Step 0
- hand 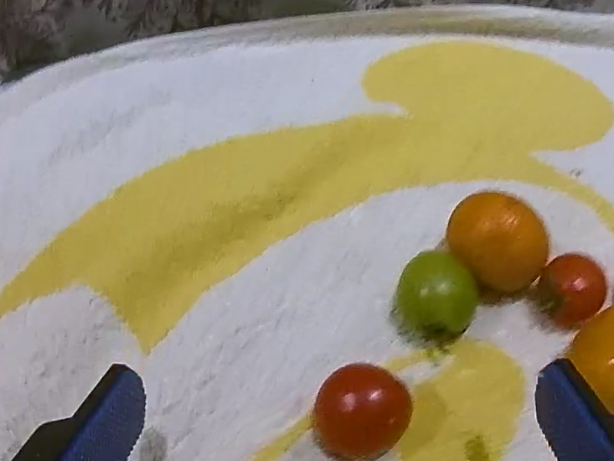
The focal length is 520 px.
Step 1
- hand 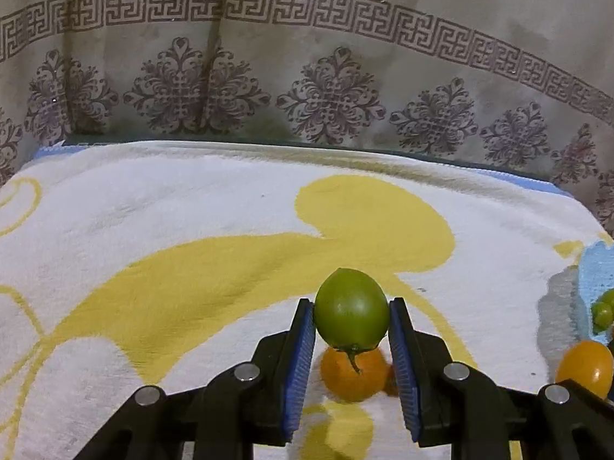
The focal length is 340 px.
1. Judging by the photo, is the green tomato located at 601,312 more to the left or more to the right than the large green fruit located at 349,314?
right
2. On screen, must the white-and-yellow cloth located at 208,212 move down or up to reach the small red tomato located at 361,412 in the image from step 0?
down
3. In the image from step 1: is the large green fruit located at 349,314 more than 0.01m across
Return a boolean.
true
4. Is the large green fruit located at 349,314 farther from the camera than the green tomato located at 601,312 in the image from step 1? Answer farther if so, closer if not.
closer
